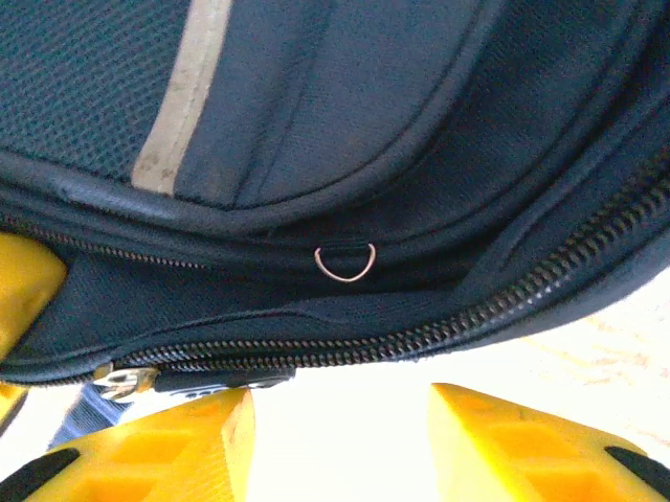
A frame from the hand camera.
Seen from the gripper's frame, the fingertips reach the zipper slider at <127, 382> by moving 1.9 inches left, 0.2 inches up and 0.1 inches forward.
